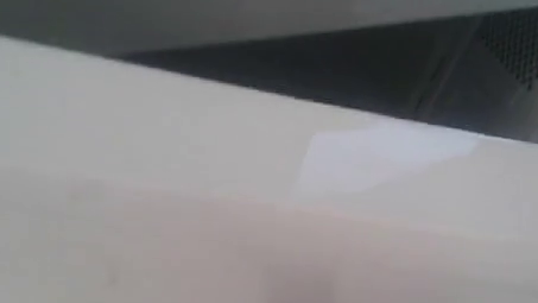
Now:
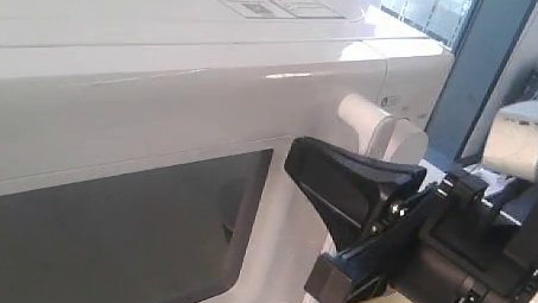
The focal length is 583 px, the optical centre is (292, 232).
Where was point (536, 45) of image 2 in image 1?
out of view
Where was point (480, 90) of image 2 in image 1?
out of view
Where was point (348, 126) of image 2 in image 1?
out of view
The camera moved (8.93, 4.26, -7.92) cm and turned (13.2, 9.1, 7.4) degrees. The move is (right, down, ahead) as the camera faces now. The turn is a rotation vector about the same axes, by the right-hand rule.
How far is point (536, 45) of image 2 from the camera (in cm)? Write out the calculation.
Match in image 1: out of view, so can't triangulate
Depth ≈ 293.7 cm
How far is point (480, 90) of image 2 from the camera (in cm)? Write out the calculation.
Match in image 1: out of view, so can't triangulate
Depth ≈ 301.6 cm
